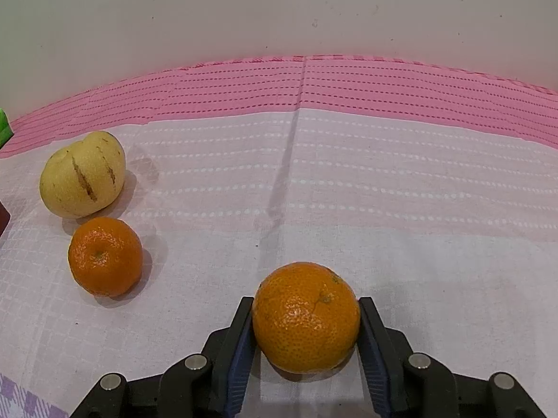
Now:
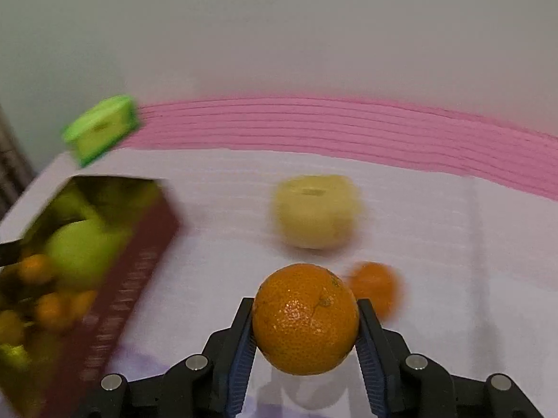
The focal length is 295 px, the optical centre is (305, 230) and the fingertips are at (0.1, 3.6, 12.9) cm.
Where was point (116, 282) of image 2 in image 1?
out of view
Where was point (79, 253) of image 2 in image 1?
out of view
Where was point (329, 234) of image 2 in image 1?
[80, 198]
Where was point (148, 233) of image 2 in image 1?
out of view
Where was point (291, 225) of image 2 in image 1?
[46, 198]
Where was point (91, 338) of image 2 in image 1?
out of view
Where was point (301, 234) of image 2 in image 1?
[57, 205]
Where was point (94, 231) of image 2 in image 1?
out of view
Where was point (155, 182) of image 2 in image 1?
out of view
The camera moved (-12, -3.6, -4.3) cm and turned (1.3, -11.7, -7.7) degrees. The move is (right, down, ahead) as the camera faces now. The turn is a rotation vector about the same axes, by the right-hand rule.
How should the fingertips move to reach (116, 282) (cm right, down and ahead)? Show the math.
Same point in image 1: out of view, so can't triangulate
Depth ≈ 18.5 cm
Right of the camera ≈ -14.2 cm
Down from the camera ≈ 3.8 cm
From the fingertips = (right, down, depth) − fingertips = (-14.2, 3.8, 18.5) − (0.1, 3.6, 12.9) = (-14.3, 0.2, 5.6) cm
Between the fingers? no
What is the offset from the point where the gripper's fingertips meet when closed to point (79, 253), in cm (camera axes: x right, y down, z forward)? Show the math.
Same point in image 1: out of view, so can't triangulate
Depth ≈ 18.4 cm
Right of the camera ≈ -18.0 cm
Down from the camera ≈ 1.9 cm
From the fingertips = (right, down, depth) − fingertips = (-18.0, 1.9, 18.4) − (0.1, 3.6, 12.9) = (-18.1, -1.7, 5.5) cm
Between the fingers? no
